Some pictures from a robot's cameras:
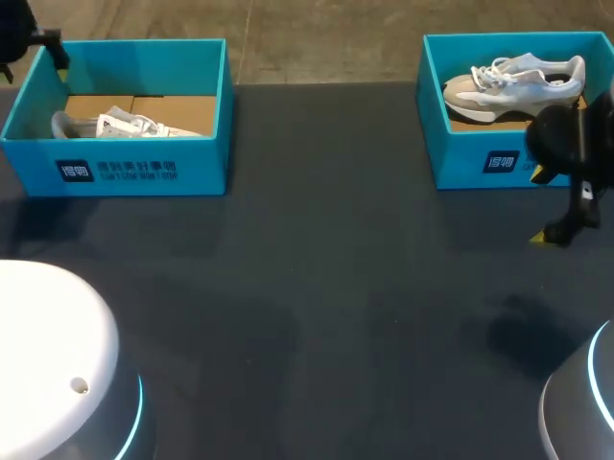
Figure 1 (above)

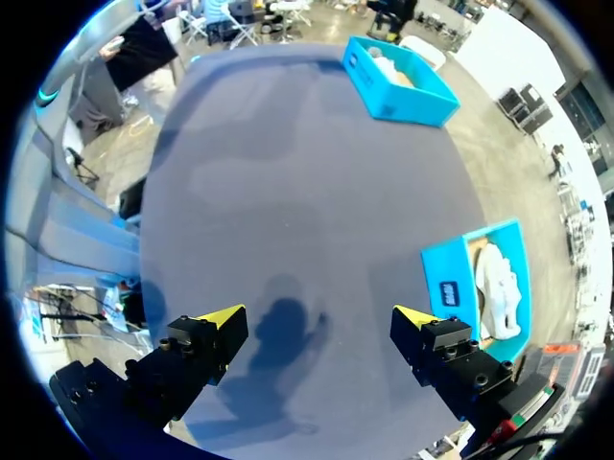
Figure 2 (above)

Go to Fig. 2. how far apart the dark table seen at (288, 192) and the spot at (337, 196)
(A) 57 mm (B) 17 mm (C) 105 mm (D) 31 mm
(C) 105 mm
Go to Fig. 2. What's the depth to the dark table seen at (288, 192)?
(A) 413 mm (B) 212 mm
(A) 413 mm
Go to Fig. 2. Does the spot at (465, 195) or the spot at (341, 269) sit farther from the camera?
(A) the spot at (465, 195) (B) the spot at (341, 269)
(A) the spot at (465, 195)
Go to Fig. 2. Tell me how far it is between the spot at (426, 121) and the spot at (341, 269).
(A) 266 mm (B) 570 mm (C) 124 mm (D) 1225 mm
(B) 570 mm
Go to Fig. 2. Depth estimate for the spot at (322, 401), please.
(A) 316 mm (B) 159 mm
(A) 316 mm
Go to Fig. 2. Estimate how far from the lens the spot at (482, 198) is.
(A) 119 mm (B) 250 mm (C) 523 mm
(C) 523 mm
